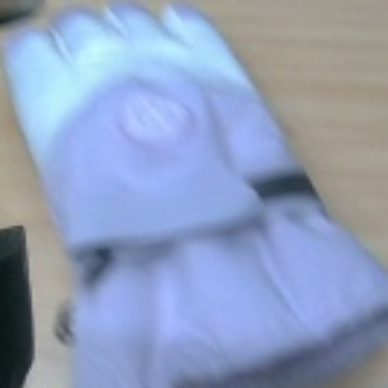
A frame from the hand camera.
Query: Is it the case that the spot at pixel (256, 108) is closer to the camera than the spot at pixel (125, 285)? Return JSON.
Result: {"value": false}
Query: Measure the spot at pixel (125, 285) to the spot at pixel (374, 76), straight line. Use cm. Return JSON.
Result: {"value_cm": 19.4}
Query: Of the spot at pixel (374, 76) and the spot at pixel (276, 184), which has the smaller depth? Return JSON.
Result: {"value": "spot at pixel (276, 184)"}
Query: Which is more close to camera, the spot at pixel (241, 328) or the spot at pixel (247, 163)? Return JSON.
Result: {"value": "spot at pixel (241, 328)"}
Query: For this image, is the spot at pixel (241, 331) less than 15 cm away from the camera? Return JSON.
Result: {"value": false}
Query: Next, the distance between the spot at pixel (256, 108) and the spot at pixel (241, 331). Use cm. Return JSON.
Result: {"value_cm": 10.9}
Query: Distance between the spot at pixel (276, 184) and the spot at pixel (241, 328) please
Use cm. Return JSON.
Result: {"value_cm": 6.5}
